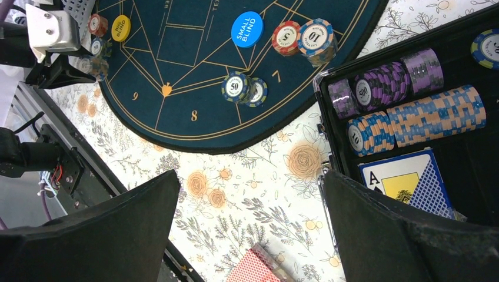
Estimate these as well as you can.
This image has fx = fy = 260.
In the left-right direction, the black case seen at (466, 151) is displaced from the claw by 194 millimetres to the right.
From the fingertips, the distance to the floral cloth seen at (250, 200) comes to 207 millimetres.
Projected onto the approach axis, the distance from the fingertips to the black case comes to 58 millimetres.
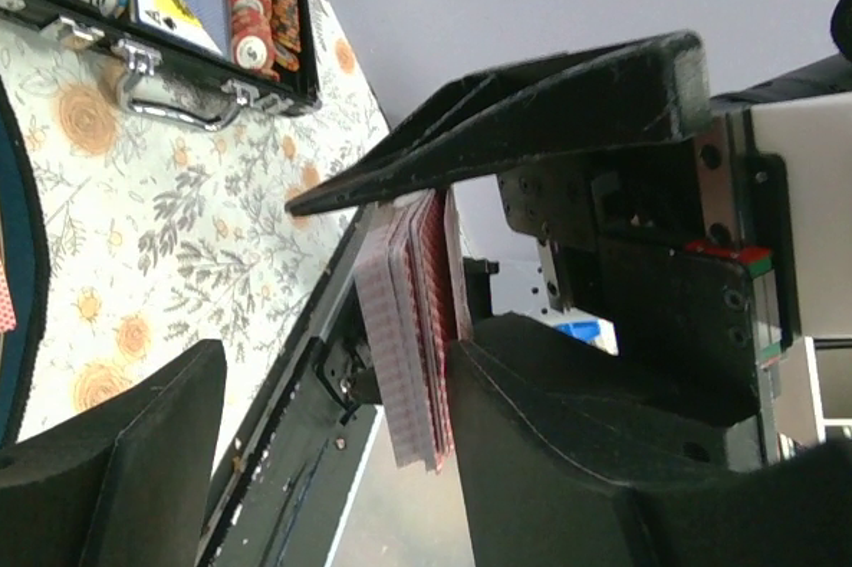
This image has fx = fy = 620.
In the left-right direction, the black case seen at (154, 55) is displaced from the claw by 122 millimetres to the left.
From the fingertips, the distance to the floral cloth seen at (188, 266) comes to 318 millimetres.
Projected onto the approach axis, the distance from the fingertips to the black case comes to 277 millimetres.
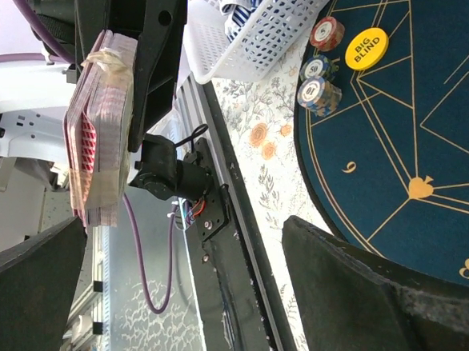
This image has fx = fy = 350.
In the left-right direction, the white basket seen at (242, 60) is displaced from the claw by 85 millimetres to the right.
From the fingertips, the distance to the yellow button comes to 371 millimetres.
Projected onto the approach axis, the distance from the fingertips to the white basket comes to 380 millimetres.
